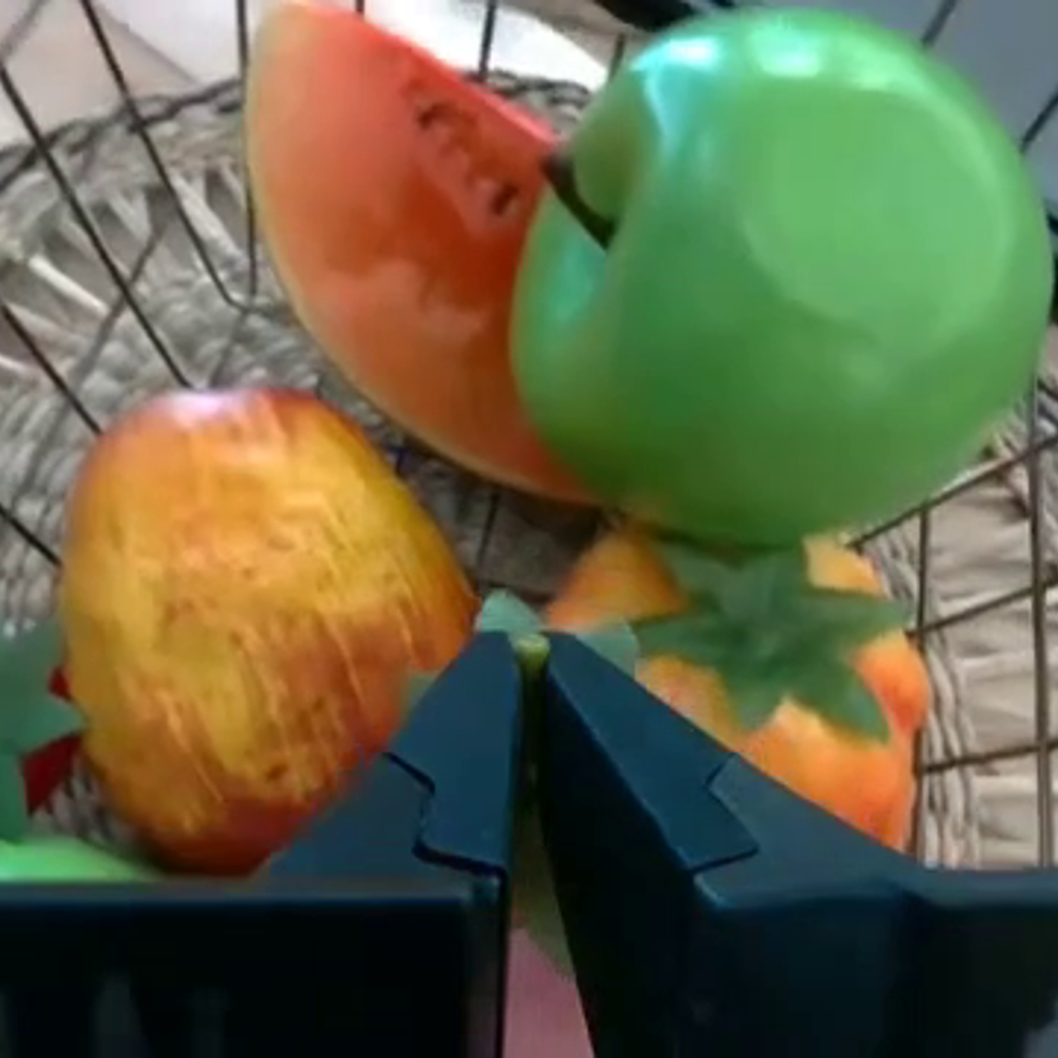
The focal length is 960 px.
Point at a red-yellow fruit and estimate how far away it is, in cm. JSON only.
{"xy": [254, 615], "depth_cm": 13.8}
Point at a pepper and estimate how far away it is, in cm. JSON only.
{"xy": [753, 706], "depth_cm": 14.2}
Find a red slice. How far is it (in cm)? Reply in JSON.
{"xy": [386, 218], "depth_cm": 17.9}
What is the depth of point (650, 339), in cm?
12.7
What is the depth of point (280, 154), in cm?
17.7
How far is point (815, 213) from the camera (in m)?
0.119
